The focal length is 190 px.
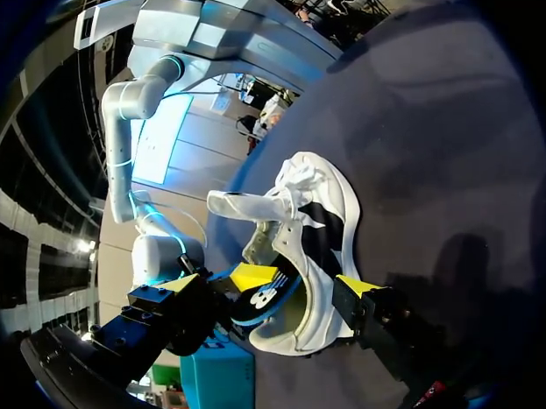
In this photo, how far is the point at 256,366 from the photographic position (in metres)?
0.30

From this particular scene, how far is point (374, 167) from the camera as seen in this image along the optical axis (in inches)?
8.62

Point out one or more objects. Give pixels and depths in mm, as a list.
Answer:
- tongue (240, 205): 169 mm

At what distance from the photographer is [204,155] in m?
2.44

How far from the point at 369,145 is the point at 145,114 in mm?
536

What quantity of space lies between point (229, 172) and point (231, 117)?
1.03 metres

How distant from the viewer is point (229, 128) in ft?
9.13

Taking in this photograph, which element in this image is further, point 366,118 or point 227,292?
point 366,118

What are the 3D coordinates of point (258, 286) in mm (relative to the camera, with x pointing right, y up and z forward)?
(-14, -77, 160)

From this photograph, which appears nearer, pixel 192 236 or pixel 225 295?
pixel 225 295

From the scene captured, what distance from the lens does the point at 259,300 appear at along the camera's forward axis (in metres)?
0.15

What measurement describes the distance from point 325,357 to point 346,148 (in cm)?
32.0

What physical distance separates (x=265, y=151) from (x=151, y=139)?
5.683 feet

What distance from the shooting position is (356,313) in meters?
0.07

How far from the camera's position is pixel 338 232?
0.652 feet

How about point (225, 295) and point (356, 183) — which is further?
point (356, 183)

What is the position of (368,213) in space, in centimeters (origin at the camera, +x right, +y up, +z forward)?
(12.2, -1.1, 21.4)

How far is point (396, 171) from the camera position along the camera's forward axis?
0.617ft
